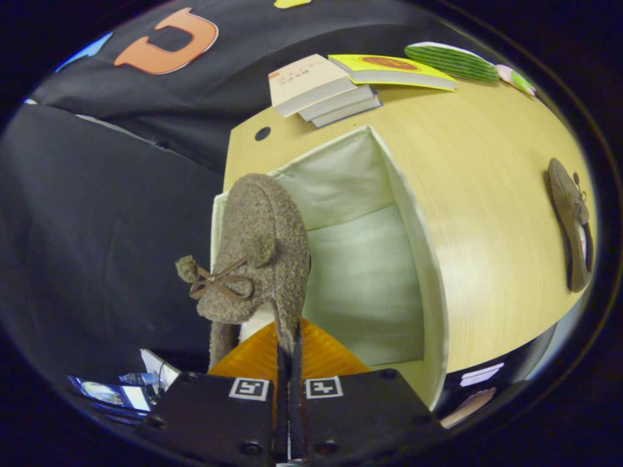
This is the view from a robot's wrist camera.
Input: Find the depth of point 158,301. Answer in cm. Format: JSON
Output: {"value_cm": 63.1}
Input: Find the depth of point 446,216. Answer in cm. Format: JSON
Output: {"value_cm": 26.7}
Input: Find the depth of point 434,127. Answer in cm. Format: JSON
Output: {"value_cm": 31.0}
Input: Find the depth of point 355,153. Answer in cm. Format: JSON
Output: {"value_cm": 18.0}
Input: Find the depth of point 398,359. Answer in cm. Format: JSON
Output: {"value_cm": 22.8}
